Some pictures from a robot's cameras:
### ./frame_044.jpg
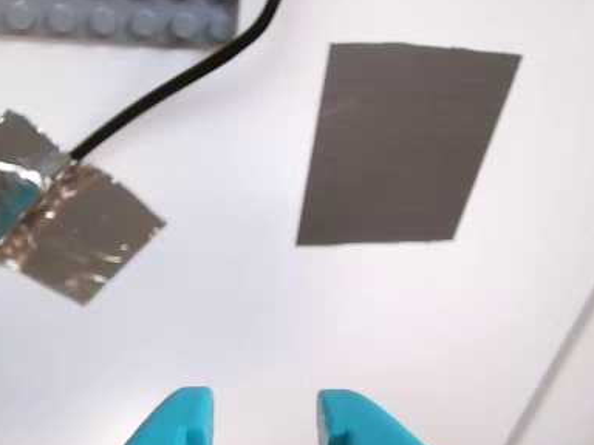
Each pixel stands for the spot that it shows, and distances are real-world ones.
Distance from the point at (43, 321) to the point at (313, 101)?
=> 0.088 meters
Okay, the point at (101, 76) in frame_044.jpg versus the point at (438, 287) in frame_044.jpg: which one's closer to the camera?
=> The point at (101, 76) in frame_044.jpg
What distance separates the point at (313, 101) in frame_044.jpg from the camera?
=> 0.137 meters
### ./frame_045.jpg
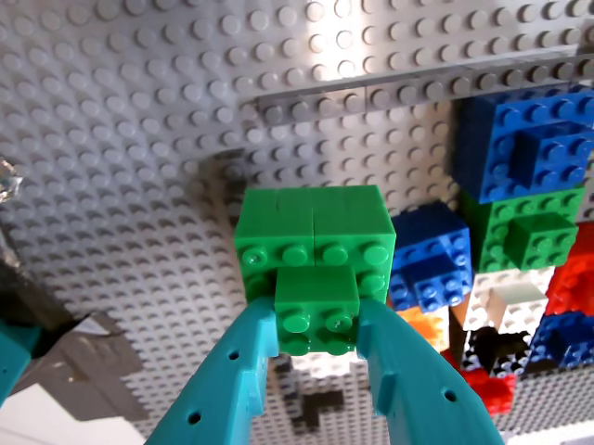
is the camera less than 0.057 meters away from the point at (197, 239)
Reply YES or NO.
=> NO
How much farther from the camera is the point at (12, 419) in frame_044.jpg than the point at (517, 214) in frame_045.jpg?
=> 0.040 meters
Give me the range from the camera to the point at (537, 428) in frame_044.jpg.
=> 0.235 meters
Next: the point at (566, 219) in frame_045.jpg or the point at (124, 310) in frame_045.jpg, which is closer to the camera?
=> The point at (566, 219) in frame_045.jpg
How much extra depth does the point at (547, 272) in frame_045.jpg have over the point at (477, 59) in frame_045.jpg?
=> 0.024 meters
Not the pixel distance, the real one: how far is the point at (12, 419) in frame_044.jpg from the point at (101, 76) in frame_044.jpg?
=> 0.104 meters
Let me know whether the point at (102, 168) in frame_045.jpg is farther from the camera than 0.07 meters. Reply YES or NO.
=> YES
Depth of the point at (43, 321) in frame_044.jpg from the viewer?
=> 0.145 meters
